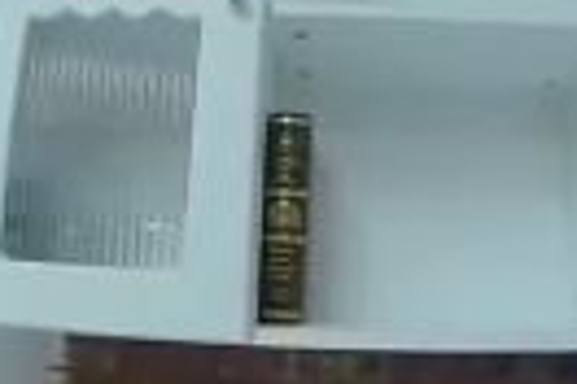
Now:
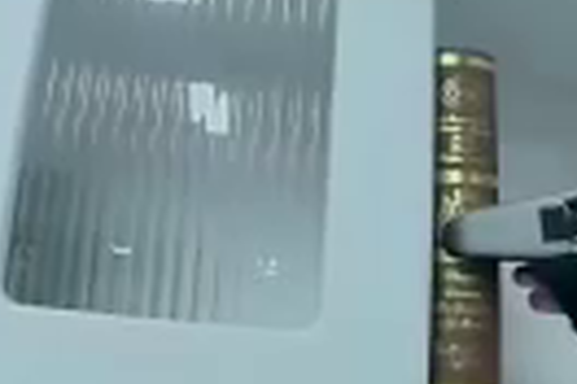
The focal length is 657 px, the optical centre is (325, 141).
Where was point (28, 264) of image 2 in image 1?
[17, 238]
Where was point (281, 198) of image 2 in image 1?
[163, 192]
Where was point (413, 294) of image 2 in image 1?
[240, 249]
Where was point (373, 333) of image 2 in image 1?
[216, 273]
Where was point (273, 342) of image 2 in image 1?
[156, 279]
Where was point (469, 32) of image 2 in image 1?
[331, 61]
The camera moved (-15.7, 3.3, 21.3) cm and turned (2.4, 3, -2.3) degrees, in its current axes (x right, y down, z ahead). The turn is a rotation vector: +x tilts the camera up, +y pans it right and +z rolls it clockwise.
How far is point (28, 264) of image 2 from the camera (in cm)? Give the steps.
Same point in image 1: (17, 238)
Lens distortion: too large to triangulate
Depth ≈ 34.9 cm
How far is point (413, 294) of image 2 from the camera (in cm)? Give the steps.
Same point in image 1: (240, 249)
Lens distortion: small
Without the rotation = (240, 249) rotated by (-2.4, -3, 2.3) degrees = (199, 274)
Shift in x = 199 − 413 = -214 px
Pixels from centre = 199 − 325 = -126 px
Depth = (focal length × move right − pixels from centre × move ahead) ÷ shift = (657 × (-15.7) − (-126) × 21.3) ÷ (-214) = (-10314.9 − (-2683.8)) ÷ (-214) = -7631.1 ÷ (-214) = 35.7 cm
